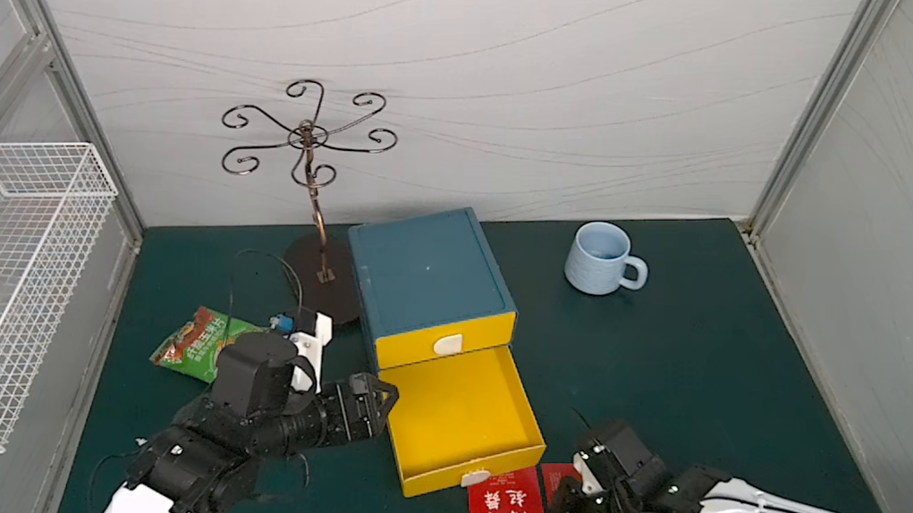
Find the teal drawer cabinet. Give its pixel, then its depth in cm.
(435, 271), 87.9 cm
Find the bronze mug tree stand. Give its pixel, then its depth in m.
(312, 264), 1.081 m
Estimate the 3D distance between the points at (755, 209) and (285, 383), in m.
1.029
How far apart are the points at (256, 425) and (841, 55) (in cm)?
100.3
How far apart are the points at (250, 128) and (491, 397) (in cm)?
50.7
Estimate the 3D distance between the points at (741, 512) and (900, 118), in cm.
67.1
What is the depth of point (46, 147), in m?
0.772
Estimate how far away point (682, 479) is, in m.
0.661
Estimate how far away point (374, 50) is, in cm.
98.6
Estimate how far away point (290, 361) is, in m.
0.579
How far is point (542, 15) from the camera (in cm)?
94.8
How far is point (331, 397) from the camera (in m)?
0.660
